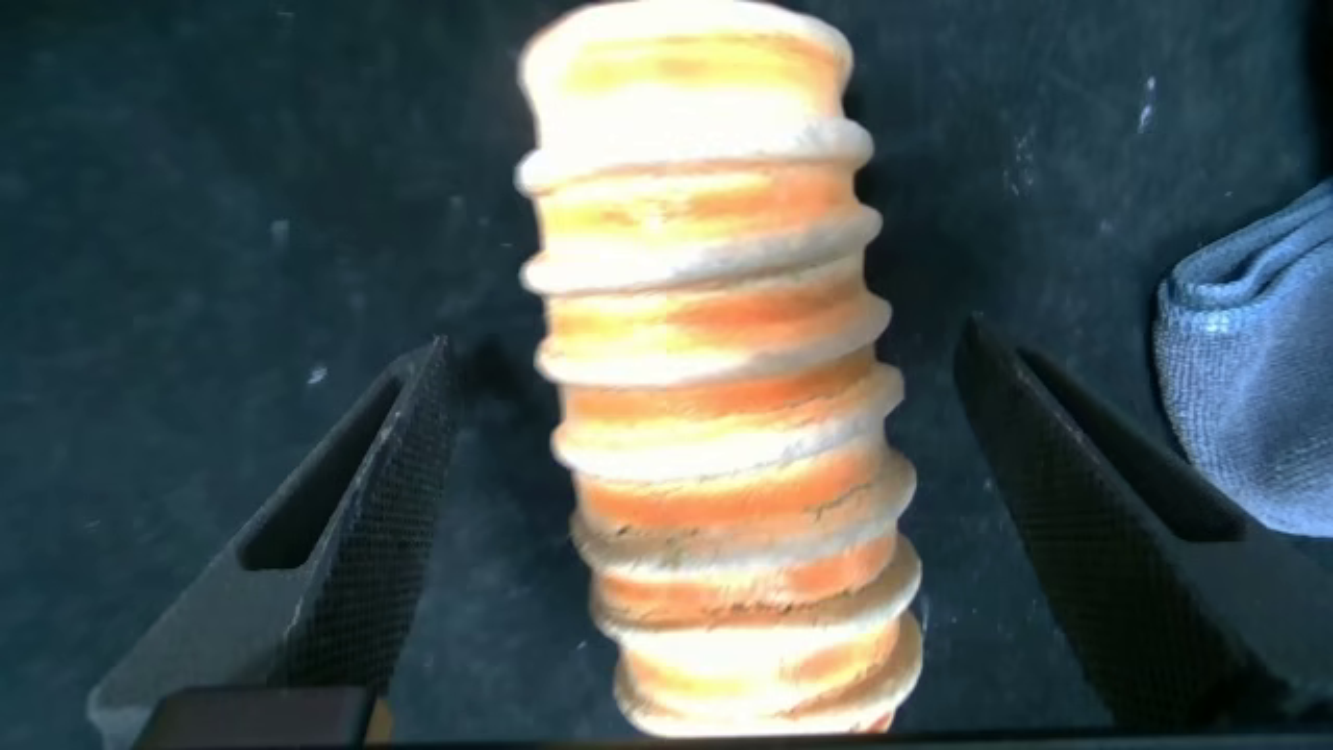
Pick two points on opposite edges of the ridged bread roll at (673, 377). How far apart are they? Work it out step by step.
Real span: about 5.3 cm
Endpoints: (559, 392), (873, 351)
Span in pixels = sqrt((873 - 559)^2 + (392 - 351)^2) = 317 px
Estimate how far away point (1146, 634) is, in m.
0.074
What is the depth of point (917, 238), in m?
0.140
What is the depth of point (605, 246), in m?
0.101
